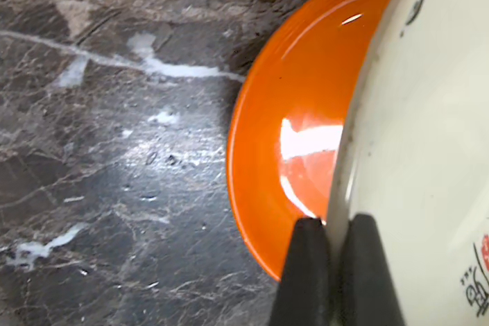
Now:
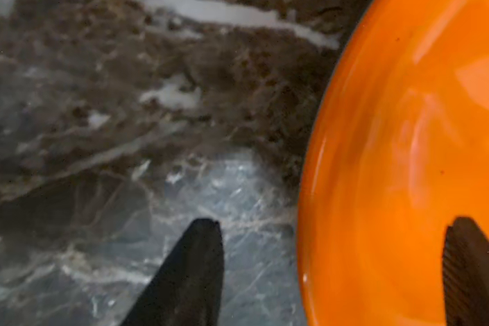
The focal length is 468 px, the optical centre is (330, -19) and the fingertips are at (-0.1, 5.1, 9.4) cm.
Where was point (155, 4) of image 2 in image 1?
[151, 70]
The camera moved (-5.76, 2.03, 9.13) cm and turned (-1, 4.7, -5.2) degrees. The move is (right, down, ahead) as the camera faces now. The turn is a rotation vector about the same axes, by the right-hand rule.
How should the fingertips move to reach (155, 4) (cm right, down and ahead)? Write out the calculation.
Same point in image 1: (151, 70)
Lens distortion: small
With the camera's turn undone = (151, 70) rotated by (1, -4.7, 5.2) degrees = (99, 46)
Shift in x = 99 - 155 = -56 px
Pixels from centre = 99 - 330 = -231 px
Depth = (focal length × move right - pixels from centre × move ahead) / shift = (468 × (-5.76) - (-231) × 9.13) / (-56) = (-2695.68 - (-2109.03)) / (-56) = -586.65 / (-56) = 10.5 cm
Right of the camera = (x - centre x) × depth / focal length = (155 - 330) × 10.5 / 468 = -3.9 cm
Down from the camera = (y - centre y) × depth / focal length = (4 - (-19)) × 10.5 / 468 = 0.5 cm
From the fingertips = (right, down, depth) - fingertips = (-3.9, 0.5, 10.5) - (-0.1, 5.1, 9.4) = (-3.8, -4.6, 1.1) cm
Between the fingers? no
